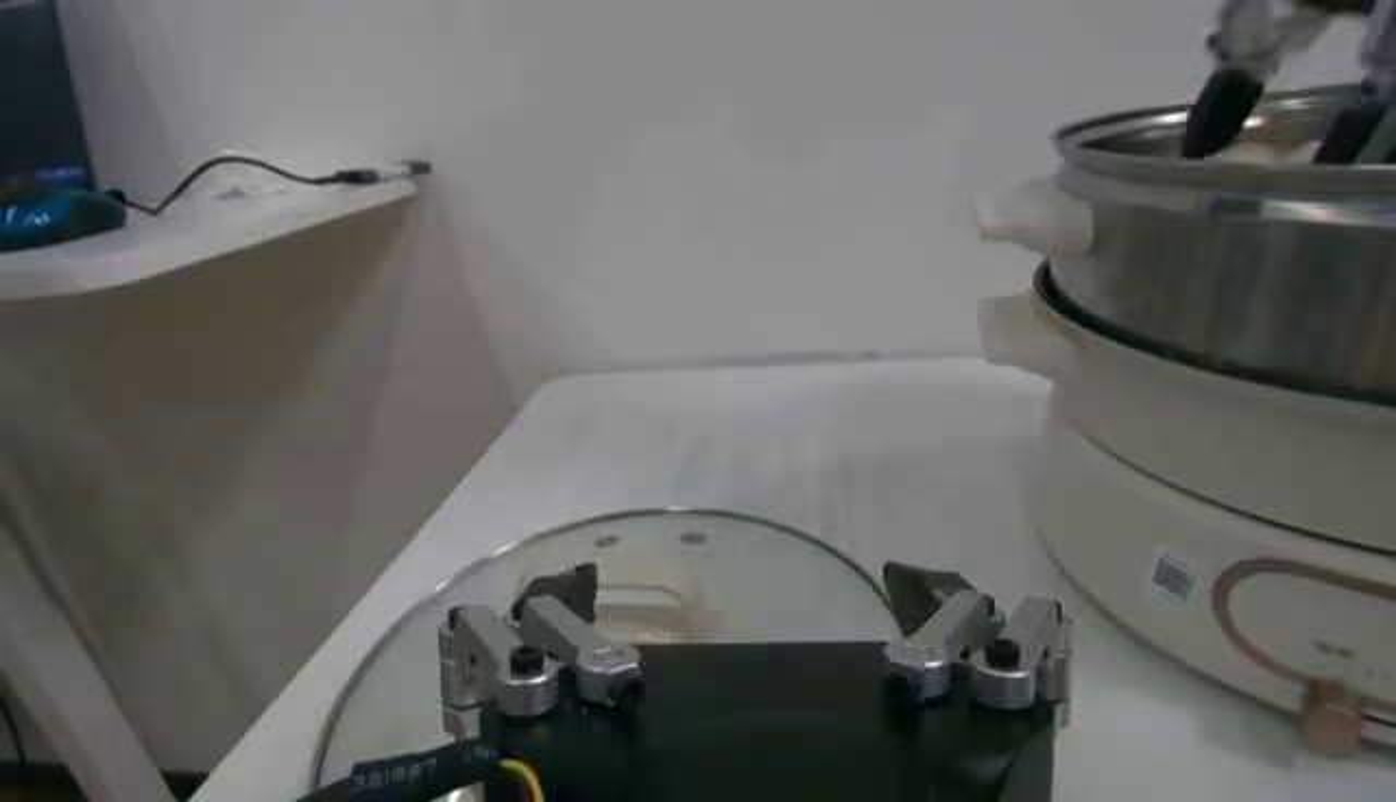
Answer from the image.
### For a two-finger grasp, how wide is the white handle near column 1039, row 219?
47 millimeters

